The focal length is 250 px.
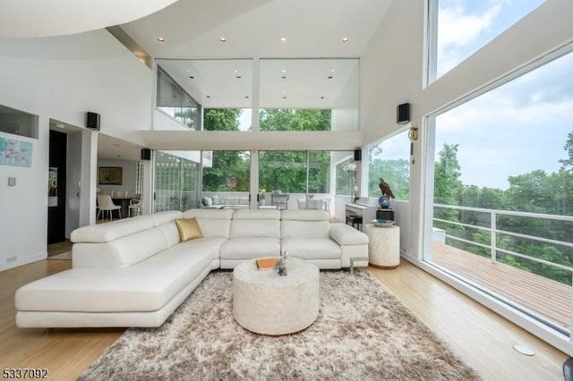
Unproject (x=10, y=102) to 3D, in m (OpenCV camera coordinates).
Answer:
(-3.85, -1.23, 3.42)

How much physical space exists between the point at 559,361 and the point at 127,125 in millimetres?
7492

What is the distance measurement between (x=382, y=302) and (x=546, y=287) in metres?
1.83

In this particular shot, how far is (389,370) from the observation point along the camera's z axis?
1594mm

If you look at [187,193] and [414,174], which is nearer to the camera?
[414,174]

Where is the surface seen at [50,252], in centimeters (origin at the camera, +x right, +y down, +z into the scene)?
(-422, 111, 439)

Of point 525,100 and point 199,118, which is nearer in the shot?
point 525,100

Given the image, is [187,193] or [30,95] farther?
[187,193]

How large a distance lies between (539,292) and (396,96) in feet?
11.8

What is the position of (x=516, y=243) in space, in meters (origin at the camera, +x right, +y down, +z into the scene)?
(2.67, 0.62, 2.85)

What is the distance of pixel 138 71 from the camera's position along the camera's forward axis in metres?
6.11

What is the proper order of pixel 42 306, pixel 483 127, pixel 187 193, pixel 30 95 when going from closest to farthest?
1. pixel 42 306
2. pixel 483 127
3. pixel 30 95
4. pixel 187 193

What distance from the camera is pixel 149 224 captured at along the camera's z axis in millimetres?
3172

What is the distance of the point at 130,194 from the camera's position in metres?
9.99

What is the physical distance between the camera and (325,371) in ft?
5.20

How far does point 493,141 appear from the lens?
9.55 ft

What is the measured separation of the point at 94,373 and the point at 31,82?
437cm

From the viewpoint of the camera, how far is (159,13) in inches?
196

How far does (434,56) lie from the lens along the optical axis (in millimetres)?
3711

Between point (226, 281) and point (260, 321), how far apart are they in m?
1.26

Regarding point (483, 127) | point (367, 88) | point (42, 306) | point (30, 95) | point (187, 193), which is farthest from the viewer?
point (187, 193)

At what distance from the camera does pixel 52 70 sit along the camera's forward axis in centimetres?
399

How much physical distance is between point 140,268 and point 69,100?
153 inches
